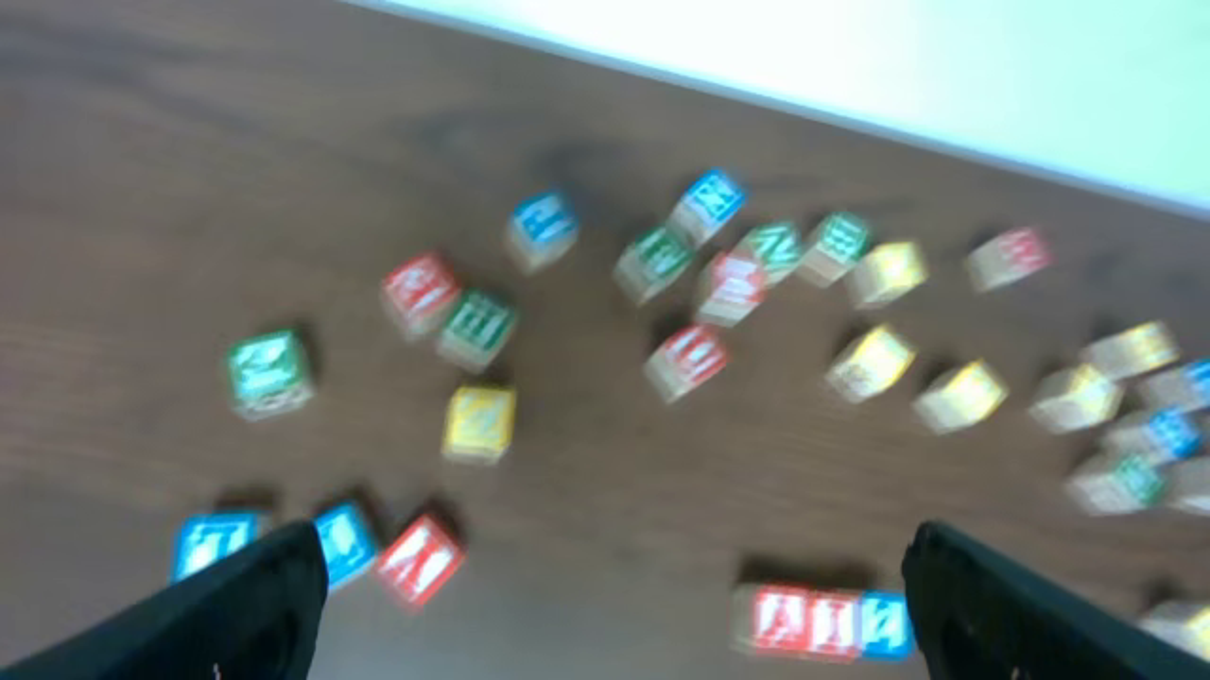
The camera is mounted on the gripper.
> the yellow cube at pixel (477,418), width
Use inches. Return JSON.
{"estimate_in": 1.3}
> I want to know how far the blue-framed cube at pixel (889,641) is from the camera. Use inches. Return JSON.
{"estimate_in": 13.0}
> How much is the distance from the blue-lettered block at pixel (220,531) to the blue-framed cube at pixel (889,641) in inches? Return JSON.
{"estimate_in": 13.5}
